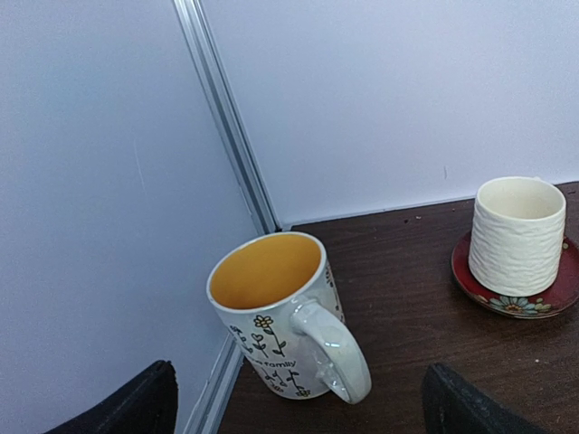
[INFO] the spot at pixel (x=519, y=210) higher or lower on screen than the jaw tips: higher
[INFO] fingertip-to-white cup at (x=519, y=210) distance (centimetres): 29
